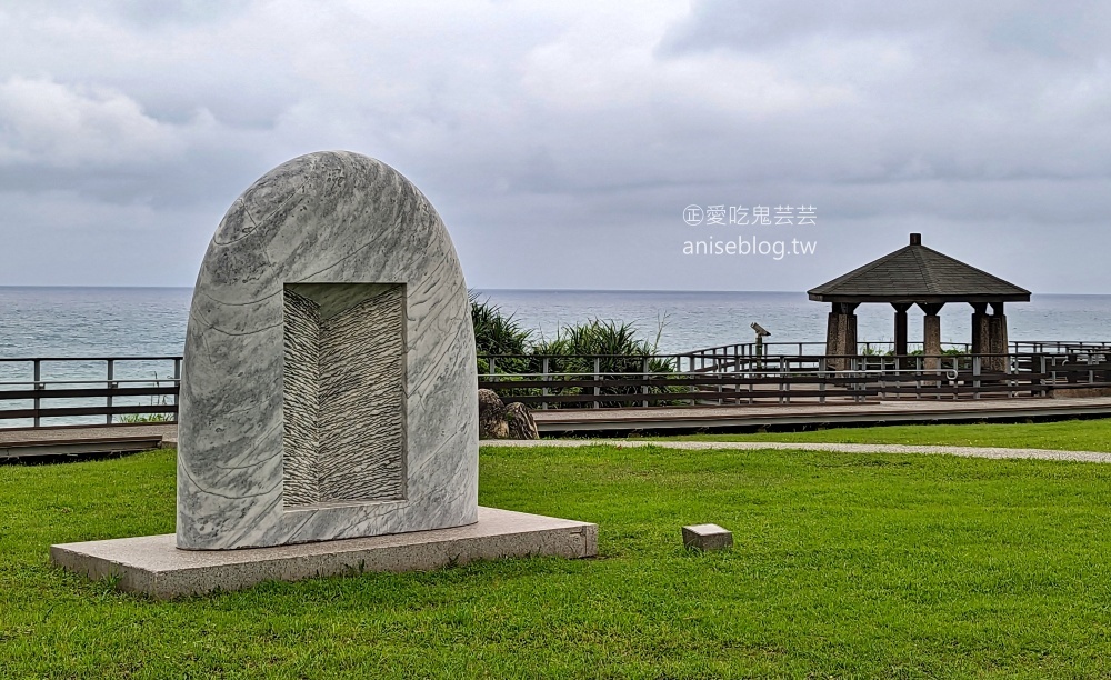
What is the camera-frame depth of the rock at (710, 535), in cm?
784.0
